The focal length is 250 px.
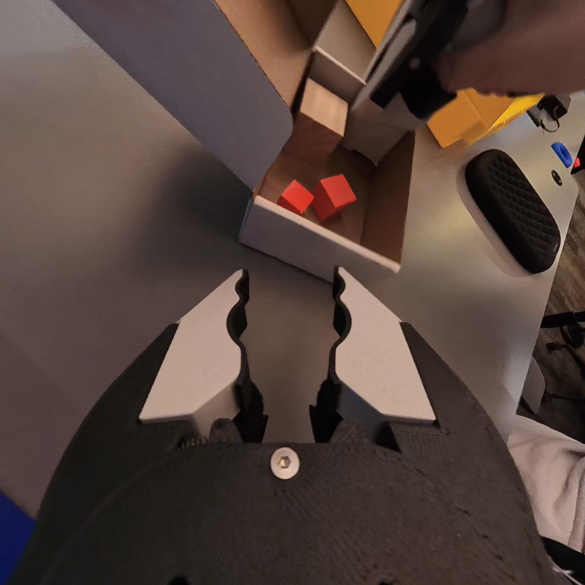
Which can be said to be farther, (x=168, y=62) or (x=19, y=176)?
(x=19, y=176)

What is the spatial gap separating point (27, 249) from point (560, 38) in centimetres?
29.8

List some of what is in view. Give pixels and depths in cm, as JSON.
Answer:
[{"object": "wooden cube", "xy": [323, 107], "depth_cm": 19.5}, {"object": "yellow box", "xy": [459, 117], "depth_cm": 30.0}, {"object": "white mailer box", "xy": [316, 250], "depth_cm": 16.4}]

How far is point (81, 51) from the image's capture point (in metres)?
0.17

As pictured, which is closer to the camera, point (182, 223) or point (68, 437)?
point (68, 437)

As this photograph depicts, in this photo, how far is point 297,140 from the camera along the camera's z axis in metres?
0.20

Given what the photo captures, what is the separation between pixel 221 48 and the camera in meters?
0.08

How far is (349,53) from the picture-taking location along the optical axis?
0.30 meters

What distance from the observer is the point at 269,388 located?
0.541 ft

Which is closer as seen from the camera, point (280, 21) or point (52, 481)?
point (52, 481)

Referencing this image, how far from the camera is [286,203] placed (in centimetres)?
18.4

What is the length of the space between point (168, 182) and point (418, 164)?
0.29 meters

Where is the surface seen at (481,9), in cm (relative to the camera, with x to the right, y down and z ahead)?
(10.2, -15.3, 13.3)

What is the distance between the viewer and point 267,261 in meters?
0.19

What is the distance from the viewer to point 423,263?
25.9 centimetres

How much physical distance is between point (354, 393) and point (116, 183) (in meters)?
0.19

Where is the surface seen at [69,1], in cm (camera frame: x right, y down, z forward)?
(-6.5, -8.4, 7.1)

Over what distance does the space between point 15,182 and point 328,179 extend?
19.6cm
